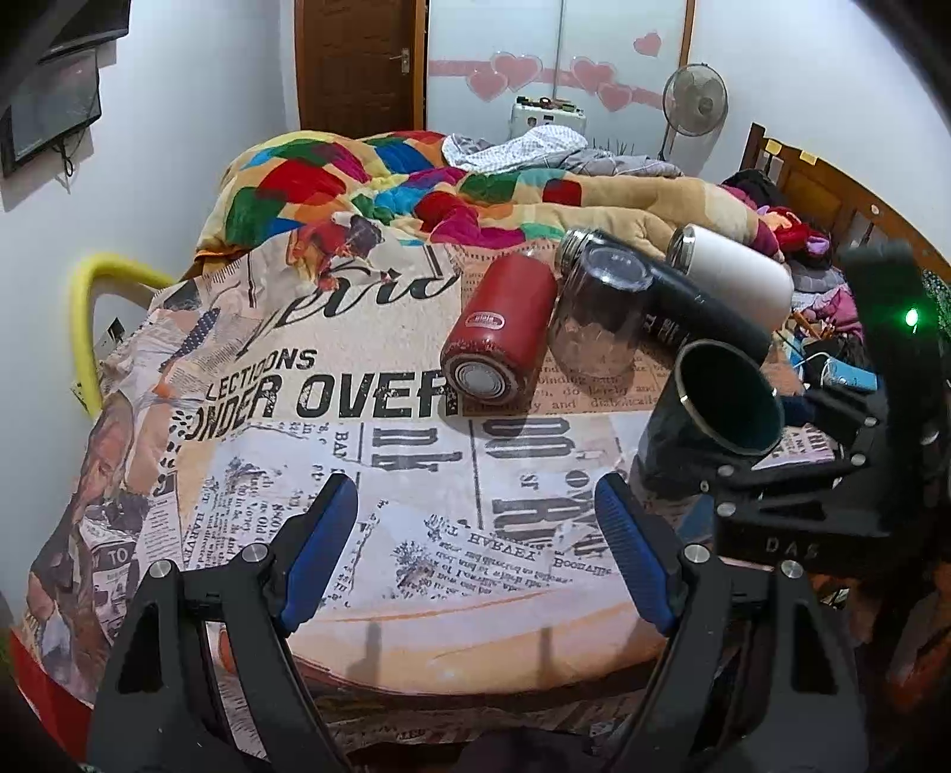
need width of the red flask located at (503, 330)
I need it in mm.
Best guess: 60 mm.

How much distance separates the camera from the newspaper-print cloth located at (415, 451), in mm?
It's 228 mm away.

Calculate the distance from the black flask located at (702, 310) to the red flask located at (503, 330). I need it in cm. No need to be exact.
The distance is about 17 cm.

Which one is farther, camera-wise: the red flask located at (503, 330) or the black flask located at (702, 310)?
The black flask, it's more distant.

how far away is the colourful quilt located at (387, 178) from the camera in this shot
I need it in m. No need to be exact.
Depth: 0.76 m.

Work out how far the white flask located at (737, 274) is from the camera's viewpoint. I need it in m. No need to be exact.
Estimated at 0.27 m.

